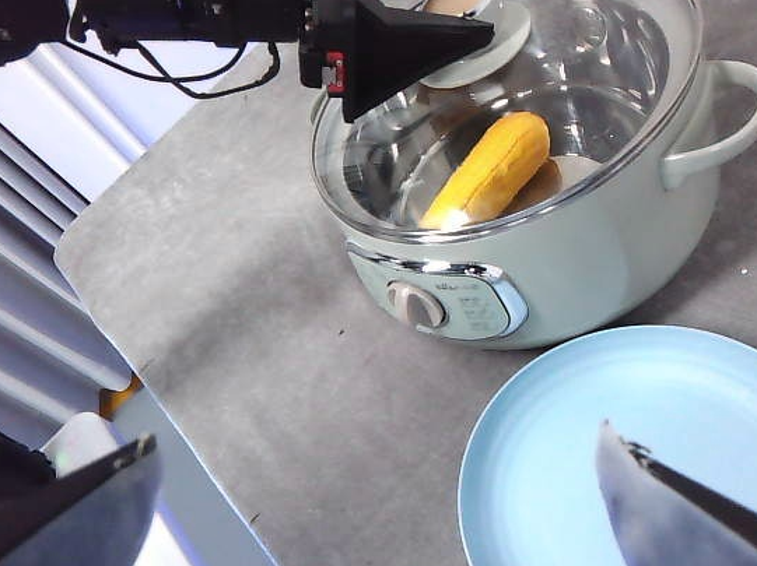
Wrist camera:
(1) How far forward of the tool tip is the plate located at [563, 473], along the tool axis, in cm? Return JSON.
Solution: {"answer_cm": 20.3}
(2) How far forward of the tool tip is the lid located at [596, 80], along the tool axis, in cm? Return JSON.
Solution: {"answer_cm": 36.9}
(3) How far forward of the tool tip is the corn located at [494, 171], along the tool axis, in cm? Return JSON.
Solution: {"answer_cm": 31.7}
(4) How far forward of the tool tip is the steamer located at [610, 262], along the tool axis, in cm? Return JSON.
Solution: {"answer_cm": 22.6}
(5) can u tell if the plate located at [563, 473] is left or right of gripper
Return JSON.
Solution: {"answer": "right"}
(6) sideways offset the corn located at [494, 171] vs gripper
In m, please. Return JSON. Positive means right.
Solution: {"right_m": 0.074}
